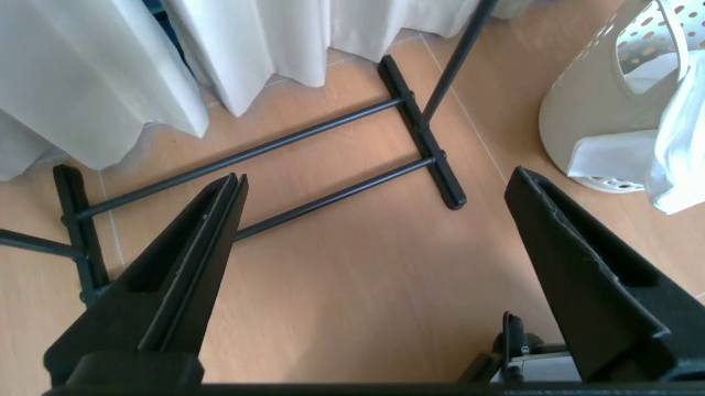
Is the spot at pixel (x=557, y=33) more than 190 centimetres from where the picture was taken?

Nope

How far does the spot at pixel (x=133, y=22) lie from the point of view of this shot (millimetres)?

It's roughly 493 millimetres from the lens.

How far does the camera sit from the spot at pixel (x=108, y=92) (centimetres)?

About 65.6 centimetres.

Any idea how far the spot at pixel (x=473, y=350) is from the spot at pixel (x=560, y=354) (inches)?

I'd say 10.2 inches.

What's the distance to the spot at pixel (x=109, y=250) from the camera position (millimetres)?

Around 726 millimetres.

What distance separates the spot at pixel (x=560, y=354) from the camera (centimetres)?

The depth is 47.8 centimetres.

